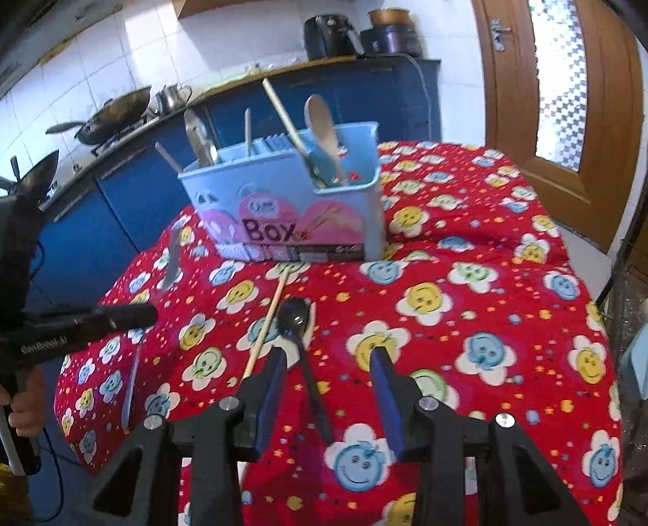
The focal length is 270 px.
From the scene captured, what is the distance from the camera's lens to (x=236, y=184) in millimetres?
209

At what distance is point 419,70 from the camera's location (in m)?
1.02

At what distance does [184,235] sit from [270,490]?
0.36 m

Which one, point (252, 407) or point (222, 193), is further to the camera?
point (222, 193)

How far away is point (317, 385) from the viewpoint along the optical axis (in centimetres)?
15.0

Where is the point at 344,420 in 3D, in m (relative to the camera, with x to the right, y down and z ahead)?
(0.012, 0.088, 0.130)

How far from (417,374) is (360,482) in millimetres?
72

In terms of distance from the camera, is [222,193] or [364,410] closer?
[364,410]

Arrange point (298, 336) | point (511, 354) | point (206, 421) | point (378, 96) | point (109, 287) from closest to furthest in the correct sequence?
point (206, 421), point (511, 354), point (298, 336), point (109, 287), point (378, 96)

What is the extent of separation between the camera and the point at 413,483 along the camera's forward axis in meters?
0.09

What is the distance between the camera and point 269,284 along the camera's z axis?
234 mm

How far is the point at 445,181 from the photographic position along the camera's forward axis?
12.11 inches

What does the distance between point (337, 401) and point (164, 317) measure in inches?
7.89

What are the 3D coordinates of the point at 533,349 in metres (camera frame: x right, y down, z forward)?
(0.139, 0.053, 0.127)

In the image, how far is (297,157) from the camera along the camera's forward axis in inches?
7.04

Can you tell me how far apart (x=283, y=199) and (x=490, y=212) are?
0.21m

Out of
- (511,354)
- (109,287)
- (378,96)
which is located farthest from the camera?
(378,96)

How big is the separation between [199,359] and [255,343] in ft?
0.17

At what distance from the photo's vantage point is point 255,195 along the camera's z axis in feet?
0.69

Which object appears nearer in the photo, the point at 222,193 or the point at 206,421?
the point at 206,421

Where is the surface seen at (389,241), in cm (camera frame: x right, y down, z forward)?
(6.8, -2.3, 27.2)

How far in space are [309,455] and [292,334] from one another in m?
0.09

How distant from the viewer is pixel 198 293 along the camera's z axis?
25.0 centimetres
